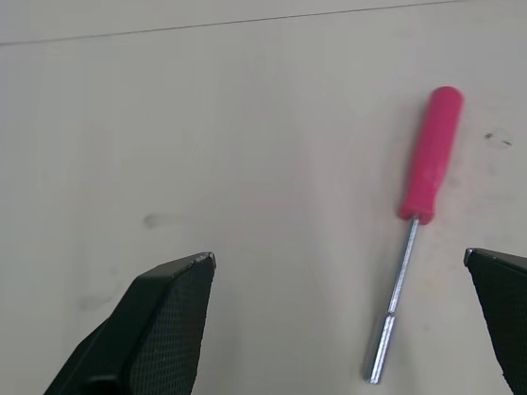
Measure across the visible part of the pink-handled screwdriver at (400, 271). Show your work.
Real span ≈ 17.3 cm
Edges: (370, 383), (450, 87)
Span in the image = √((450 − 370)² + (383 − 87)²) = 307 px
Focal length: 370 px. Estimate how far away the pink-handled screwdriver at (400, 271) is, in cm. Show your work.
Distance = focal length × real span / span in the image = 370 × 17.3 / 307 = 20.9 cm
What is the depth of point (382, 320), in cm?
18.8
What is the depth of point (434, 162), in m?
0.206
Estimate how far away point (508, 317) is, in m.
0.081
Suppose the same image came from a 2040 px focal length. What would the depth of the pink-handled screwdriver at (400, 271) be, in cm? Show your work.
Distance = focal length × real span / span in the image = 2040 × 17.3 / 307 = 115.0 cm
